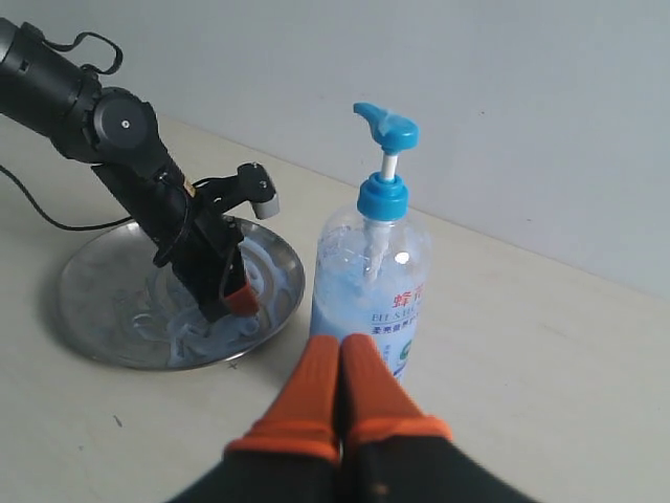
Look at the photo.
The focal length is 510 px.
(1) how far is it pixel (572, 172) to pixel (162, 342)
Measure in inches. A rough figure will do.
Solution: approx. 20 in
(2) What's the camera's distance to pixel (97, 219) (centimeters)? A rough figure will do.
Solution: approx. 67 cm
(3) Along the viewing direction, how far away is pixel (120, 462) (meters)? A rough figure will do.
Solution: approx. 0.40 m
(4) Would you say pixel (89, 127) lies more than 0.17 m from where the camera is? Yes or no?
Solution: yes
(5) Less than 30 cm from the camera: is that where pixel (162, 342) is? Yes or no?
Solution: no
